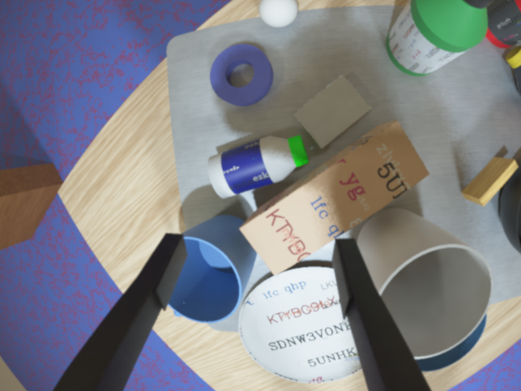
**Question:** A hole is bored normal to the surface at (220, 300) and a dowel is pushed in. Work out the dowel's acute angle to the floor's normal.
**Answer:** Approx. 87°.

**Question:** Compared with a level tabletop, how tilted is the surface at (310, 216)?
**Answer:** Approx. 0°.

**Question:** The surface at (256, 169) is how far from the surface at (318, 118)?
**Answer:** Approx. 3 in.

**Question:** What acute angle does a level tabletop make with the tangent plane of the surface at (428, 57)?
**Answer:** Approx. 90°.

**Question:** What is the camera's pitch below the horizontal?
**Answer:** Approx. 75°.

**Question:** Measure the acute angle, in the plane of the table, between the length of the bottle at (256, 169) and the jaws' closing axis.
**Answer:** Approx. 19°.

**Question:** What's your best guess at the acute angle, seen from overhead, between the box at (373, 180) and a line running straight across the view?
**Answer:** Approx. 36°.

